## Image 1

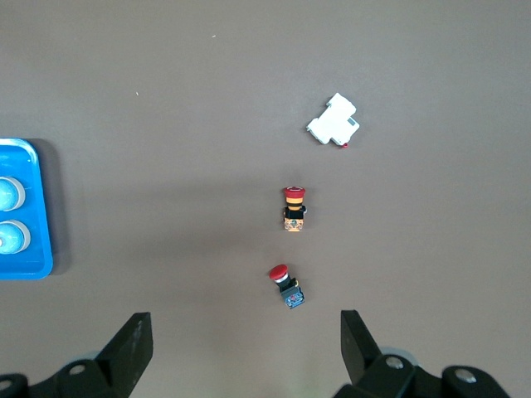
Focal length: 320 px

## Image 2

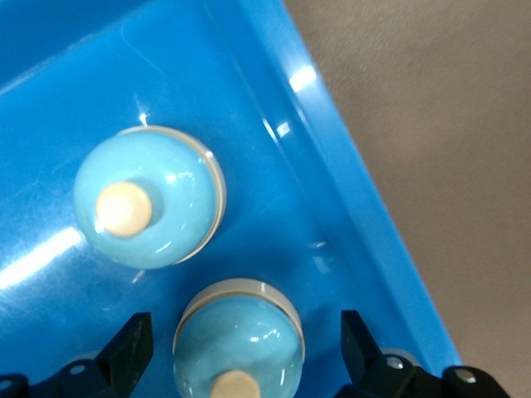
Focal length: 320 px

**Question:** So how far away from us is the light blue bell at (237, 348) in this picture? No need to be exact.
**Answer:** about 128 mm

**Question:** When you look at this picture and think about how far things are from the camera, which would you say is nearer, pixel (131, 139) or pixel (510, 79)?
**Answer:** pixel (131, 139)

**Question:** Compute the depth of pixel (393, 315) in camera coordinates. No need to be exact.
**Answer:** about 140 mm

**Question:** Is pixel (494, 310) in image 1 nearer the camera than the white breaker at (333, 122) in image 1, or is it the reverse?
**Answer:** the white breaker at (333, 122) in image 1

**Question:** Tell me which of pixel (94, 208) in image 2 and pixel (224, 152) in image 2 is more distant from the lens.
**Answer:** pixel (224, 152) in image 2

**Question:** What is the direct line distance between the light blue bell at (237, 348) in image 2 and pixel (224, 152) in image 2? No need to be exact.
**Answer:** about 87 mm

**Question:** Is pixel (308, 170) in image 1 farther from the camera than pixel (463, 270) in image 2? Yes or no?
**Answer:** yes

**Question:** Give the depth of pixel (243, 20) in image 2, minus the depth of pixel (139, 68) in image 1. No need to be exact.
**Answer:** -435 mm

